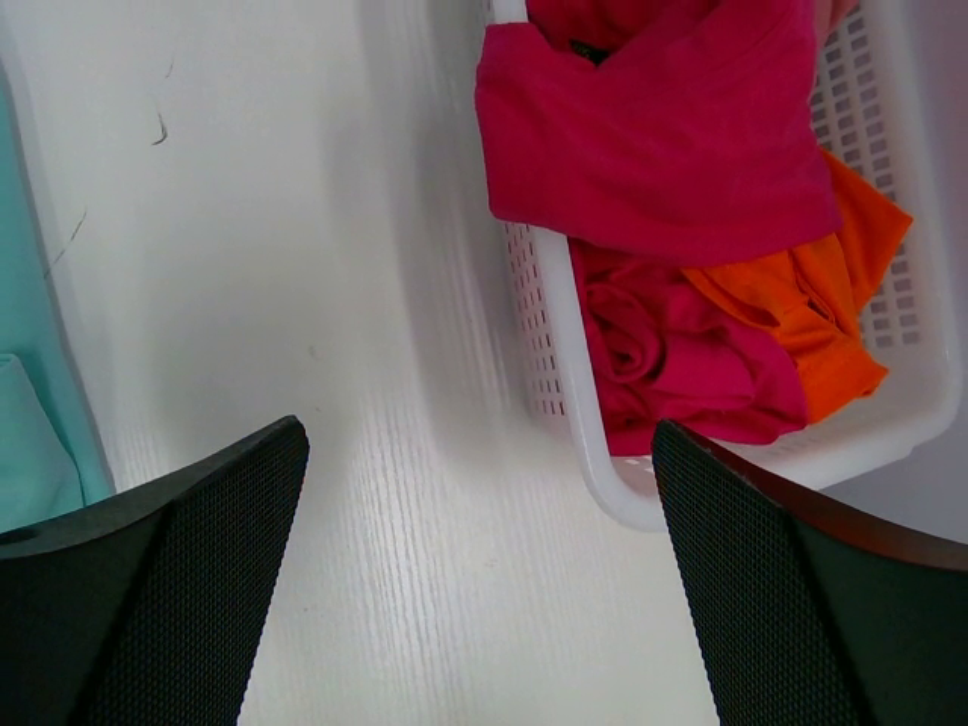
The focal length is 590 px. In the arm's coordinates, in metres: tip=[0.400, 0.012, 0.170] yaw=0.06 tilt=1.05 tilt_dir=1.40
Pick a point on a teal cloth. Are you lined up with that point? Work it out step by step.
Teal cloth: at (27, 324)
Where the gripper would land if it went straight down: (363, 437)
Gap right in the image ≈ -0.139 m
Gap up in the image ≈ 0.042 m
Image right, in the arm's axes = (cos(yaw), sin(yaw)) = (cos(0.06), sin(0.06)) = (0.998, 0.060)
Image up, in the arm's axes = (-sin(yaw), cos(yaw)) = (-0.060, 0.998)
Move = gap right * image right + gap up * image up = -0.139 * (0.998, 0.060) + 0.042 * (-0.060, 0.998) = (-0.141, 0.034) m
Goal = tip + move = (0.400, 0.012) + (-0.141, 0.034) = (0.259, 0.046) m
Distance to move = sqrt((-0.141)^2 + 0.034^2) = 0.145 m
Lined up (within 0.02 m)? 0.145 >= 0.02, so no
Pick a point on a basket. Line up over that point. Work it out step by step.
Basket: at (865, 105)
Where the gripper would land if it went straight down: (363, 437)
Gap right in the image ≈ 0.272 m
Gap up in the image ≈ 0.197 m
Image right, in the arm's axes = (cos(yaw), sin(yaw)) = (cos(0.06), sin(0.06)) = (0.998, 0.060)
Image up, in the arm's axes = (-sin(yaw), cos(yaw)) = (-0.060, 0.998)
Move = gap right * image right + gap up * image up = 0.272 * (0.998, 0.060) + 0.197 * (-0.060, 0.998) = (0.260, 0.213) m
Goal = tip + move = (0.400, 0.012) + (0.260, 0.213) = (0.660, 0.225) m
Distance to move = sqrt(0.260^2 + 0.213^2) = 0.336 m
Already lined up (within 0.02 m)? 0.336 >= 0.02, so no
